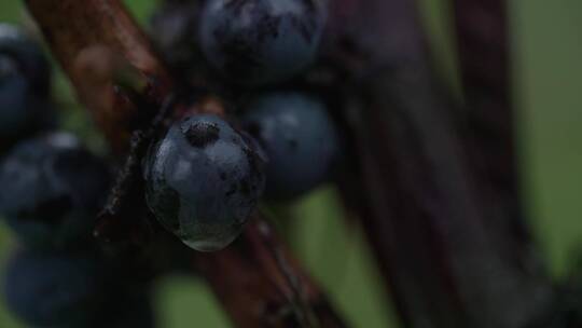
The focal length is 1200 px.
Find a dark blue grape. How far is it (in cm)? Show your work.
Location: (204, 181)
Edges: (199, 115), (208, 250)
Size in the image = √((208 − 199)² + (250 − 115)²) = 135 px
Physical size ≈ 1.4 cm
Distance = focal length × physical size ÷ size in the image = 1200 × 1.4 ÷ 135 = 12.4 cm
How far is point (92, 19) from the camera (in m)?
0.133
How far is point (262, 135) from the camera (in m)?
0.147
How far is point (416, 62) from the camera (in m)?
0.162
